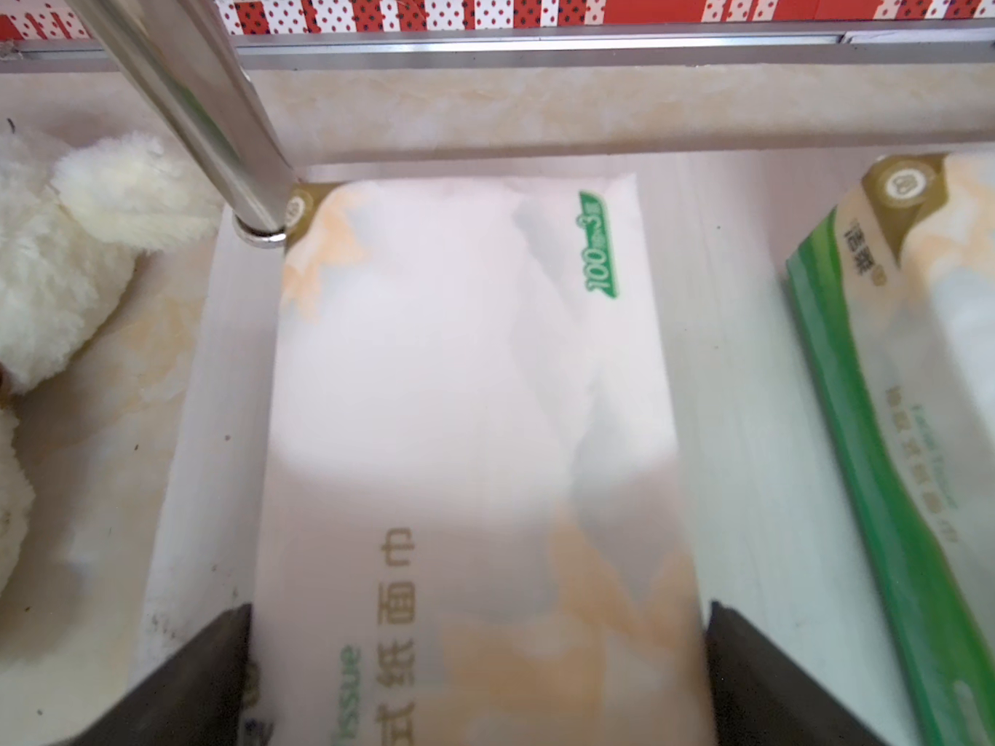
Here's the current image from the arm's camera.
the white pack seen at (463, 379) vertical misalignment, end effector frame	Up by 4.0 centimeters.
horizontal and vertical end effector correction for the chrome leg	Left by 7.4 centimeters, up by 9.1 centimeters.
the white pack lateral displacement relative to the gripper	Left by 0.2 centimeters.
fingers to the white pack forward along the gripper's axis	2.4 centimeters.
tool tip to the chrome leg along axis	7.9 centimeters.
